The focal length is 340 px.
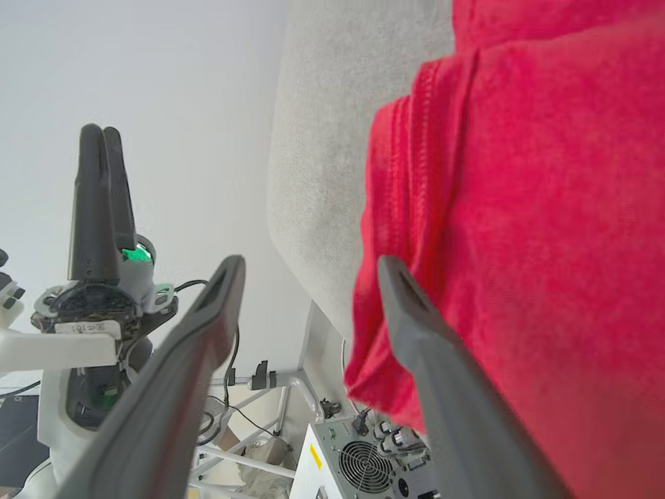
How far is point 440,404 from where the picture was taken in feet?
0.218

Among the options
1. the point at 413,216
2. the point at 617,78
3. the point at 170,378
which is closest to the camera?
the point at 170,378

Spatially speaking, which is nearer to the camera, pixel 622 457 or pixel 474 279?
pixel 622 457

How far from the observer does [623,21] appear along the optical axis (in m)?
0.098

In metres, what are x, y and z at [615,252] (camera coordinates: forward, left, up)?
(0.102, -0.083, -0.001)

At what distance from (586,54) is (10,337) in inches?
10.74

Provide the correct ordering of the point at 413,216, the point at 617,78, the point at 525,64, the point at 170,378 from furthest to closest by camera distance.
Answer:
the point at 413,216 > the point at 525,64 > the point at 617,78 > the point at 170,378

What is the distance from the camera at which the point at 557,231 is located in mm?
116

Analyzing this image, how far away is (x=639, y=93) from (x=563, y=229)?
0.140 feet

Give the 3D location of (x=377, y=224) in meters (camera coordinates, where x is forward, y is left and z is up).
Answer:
(0.161, -0.021, 0.012)

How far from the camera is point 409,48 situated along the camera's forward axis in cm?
18.6

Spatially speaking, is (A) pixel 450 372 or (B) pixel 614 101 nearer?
(A) pixel 450 372

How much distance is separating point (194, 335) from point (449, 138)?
0.122 meters

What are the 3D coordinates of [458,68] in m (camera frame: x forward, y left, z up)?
(0.137, -0.050, 0.073)

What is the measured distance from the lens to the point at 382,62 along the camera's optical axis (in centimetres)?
20.9

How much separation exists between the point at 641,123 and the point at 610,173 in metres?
0.015

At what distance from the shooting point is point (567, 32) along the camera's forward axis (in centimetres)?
11.1

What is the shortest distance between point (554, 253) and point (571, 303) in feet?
0.056

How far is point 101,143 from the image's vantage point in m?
0.181

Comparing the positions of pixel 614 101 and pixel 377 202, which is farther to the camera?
pixel 377 202

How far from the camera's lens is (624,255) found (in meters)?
0.101

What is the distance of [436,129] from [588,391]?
4.20 inches

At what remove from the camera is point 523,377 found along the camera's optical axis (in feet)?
0.422
